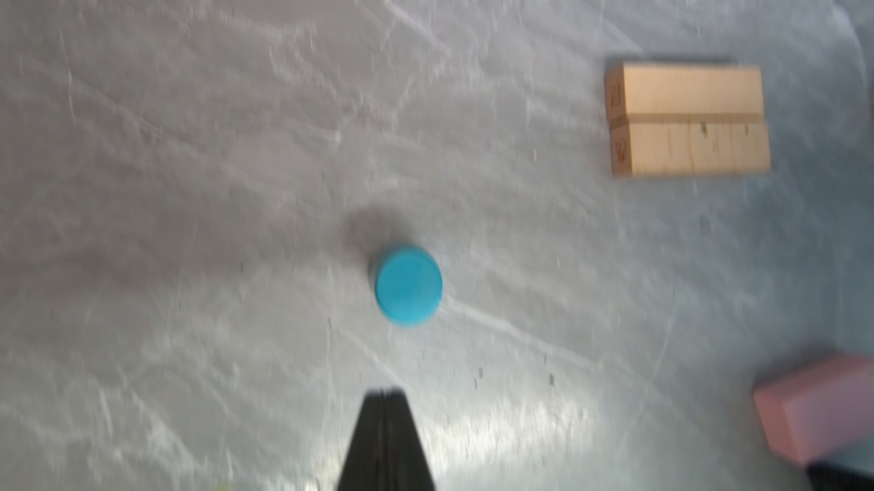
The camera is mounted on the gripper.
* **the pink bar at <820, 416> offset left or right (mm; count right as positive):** +213
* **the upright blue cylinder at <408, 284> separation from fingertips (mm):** 69
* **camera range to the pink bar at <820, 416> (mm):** 190
